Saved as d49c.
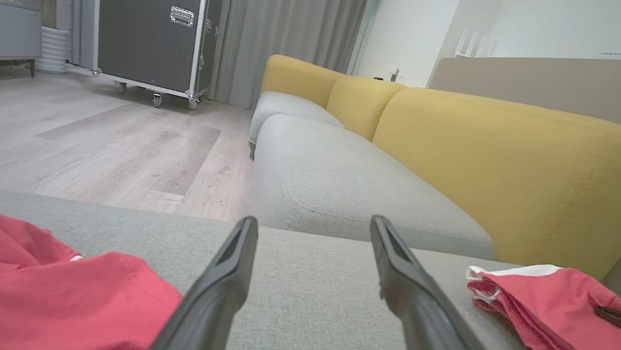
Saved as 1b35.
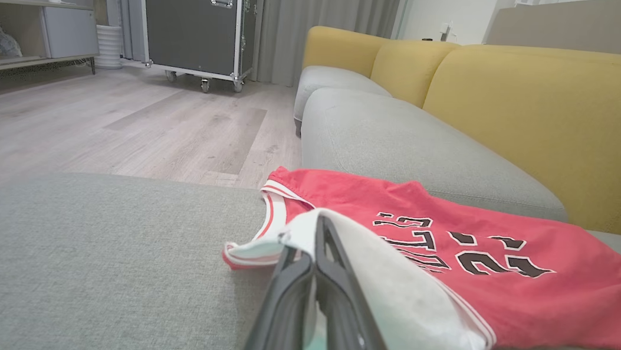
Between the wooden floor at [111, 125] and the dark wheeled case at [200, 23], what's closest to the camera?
wooden floor
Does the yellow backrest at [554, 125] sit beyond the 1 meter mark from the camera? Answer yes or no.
No
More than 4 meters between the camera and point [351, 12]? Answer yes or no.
No
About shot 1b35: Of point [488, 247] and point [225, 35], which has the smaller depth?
point [488, 247]
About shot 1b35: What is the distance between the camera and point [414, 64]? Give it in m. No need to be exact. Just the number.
1.7
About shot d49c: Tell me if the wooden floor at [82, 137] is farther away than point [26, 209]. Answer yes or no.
Yes
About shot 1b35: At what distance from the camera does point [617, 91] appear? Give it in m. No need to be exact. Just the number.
0.6
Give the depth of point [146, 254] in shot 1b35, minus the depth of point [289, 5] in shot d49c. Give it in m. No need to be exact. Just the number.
-3.0
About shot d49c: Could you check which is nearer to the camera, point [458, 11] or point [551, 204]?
point [551, 204]
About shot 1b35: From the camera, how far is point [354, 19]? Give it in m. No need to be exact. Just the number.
3.2
